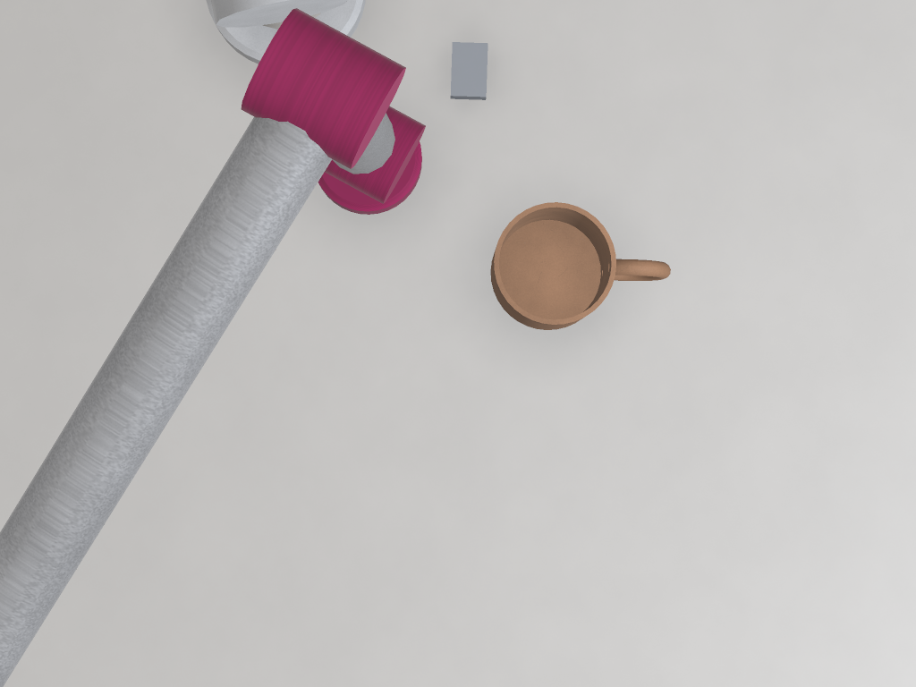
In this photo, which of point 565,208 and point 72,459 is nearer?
point 72,459

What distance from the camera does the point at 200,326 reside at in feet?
4.264

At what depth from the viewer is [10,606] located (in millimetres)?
1344

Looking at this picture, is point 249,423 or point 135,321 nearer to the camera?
point 135,321

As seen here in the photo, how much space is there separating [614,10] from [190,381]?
1.890 feet

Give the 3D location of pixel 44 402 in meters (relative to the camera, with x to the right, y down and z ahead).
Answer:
(-0.264, 0.037, 1.788)

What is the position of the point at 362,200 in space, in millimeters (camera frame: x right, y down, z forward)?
(-60, -90, 1757)

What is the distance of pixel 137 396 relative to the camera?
4.295 feet

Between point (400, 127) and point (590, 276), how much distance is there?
20.3cm

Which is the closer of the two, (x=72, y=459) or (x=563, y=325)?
(x=72, y=459)

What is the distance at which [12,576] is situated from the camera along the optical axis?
4.396 ft

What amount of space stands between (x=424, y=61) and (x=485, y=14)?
49 millimetres

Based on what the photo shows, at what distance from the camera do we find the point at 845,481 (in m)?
1.789

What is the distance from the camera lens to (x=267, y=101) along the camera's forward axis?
49.74 inches

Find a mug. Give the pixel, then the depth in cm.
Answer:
(560, 266), 178.8 cm

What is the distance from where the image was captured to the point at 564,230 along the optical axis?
5.867 feet

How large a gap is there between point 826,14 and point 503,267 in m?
0.264

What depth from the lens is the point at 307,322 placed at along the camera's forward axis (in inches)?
70.47
